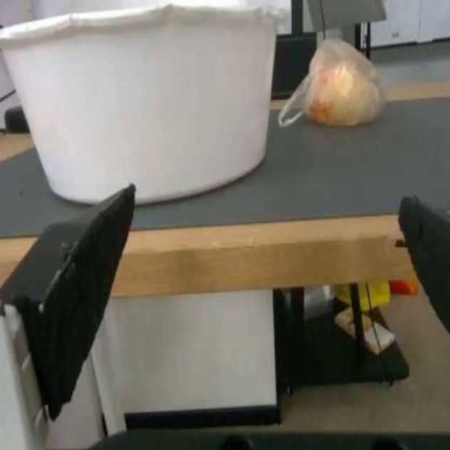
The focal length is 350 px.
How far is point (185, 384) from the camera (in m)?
1.070
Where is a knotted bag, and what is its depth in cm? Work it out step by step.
Location: (342, 88)
Opposite edges: (304, 78), (375, 118)
Apparent size = √((375 - 304)² + (118 - 78)²) = 81 px
Real size ≈ 9.3 cm
Depth = focal length × real size / apparent size = 350 × 9.3 / 81 = 40.2 cm
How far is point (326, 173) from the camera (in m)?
0.266
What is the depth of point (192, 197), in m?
0.242
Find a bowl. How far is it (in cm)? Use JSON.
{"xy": [140, 93], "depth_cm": 20.4}
